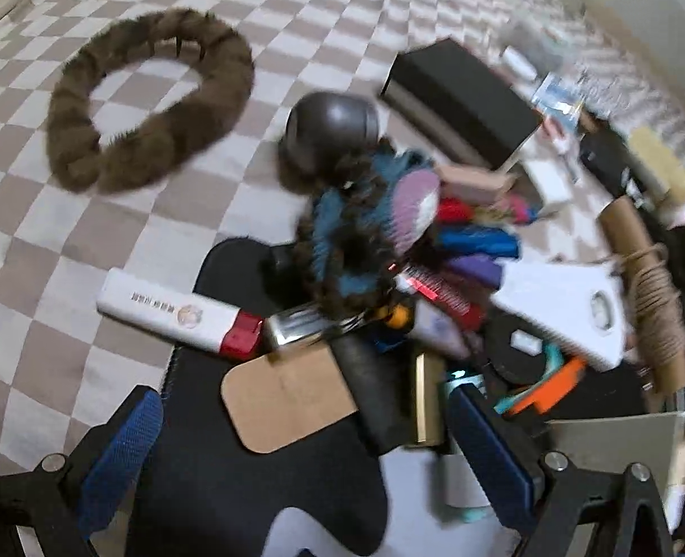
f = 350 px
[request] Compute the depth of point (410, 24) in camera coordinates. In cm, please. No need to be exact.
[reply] about 30 cm
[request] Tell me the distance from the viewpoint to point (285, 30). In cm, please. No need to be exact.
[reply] about 24 cm
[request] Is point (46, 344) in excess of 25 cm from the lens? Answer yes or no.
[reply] no
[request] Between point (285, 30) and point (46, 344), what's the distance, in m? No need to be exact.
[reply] about 0.29 m
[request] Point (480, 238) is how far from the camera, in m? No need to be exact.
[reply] about 0.19 m
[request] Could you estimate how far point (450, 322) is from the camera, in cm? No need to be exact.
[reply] about 16 cm
